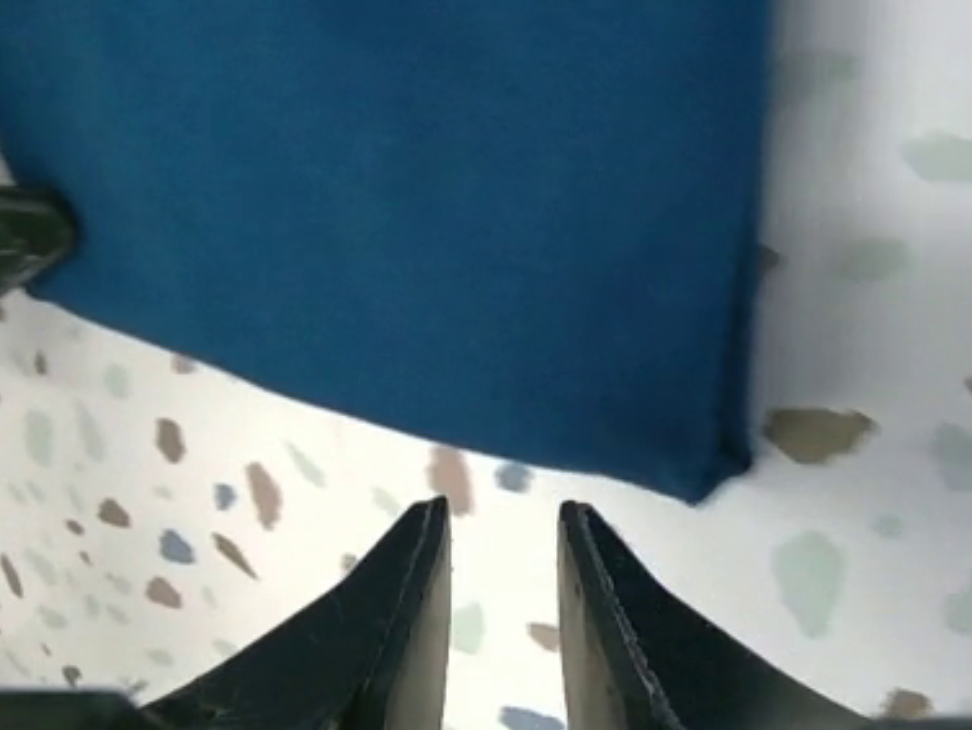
> What about the navy cloth near <377, 58>, within 0.1 m of the jaw tips? (yes/no)
yes
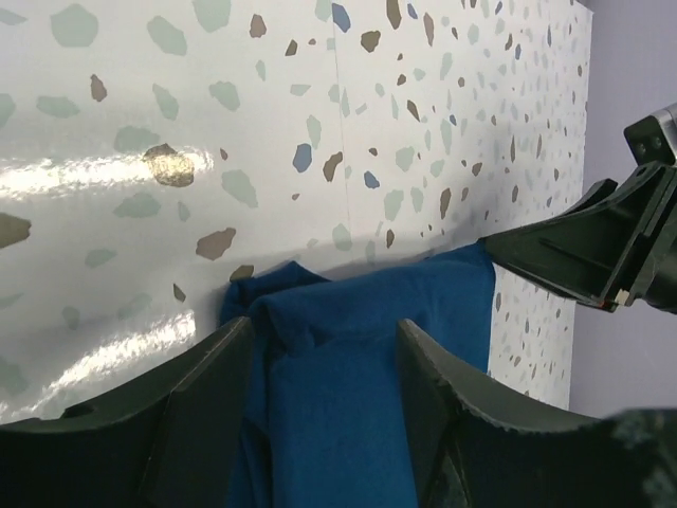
> What about the navy cloth near <323, 438>, within 0.2 m of the jaw tips? (yes/no)
yes
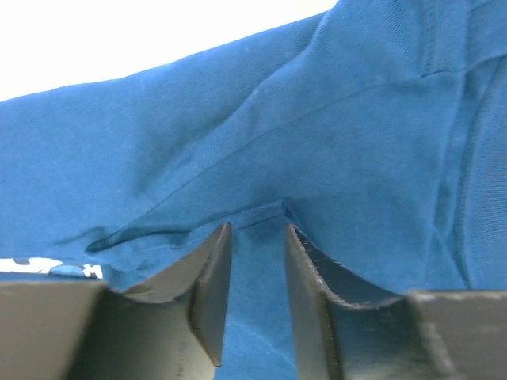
> What about the navy cloth near <349, 123>, within 0.1 m of the jaw tips? (yes/no)
yes
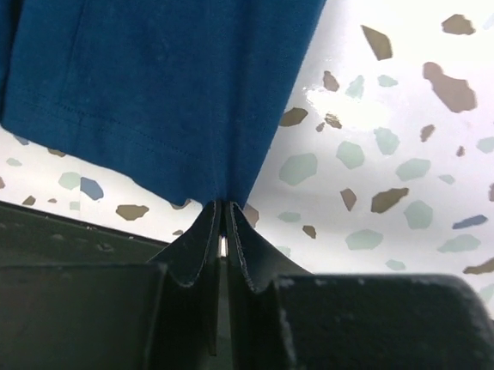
> What about the navy cloth near <151, 69>, within 0.16 m of the jaw tips? (yes/no)
yes
